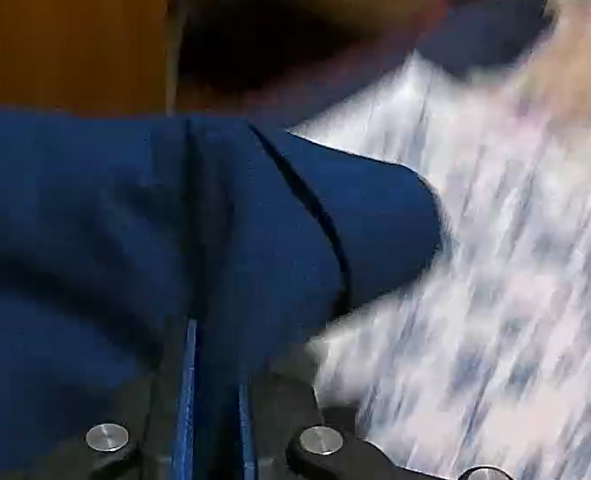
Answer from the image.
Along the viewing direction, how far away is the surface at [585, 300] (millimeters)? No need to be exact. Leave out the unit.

371

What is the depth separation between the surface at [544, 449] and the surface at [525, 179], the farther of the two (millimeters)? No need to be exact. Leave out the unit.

200

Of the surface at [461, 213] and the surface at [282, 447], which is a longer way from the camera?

surface at [461, 213]

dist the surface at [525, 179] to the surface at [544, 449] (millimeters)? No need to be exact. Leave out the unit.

274

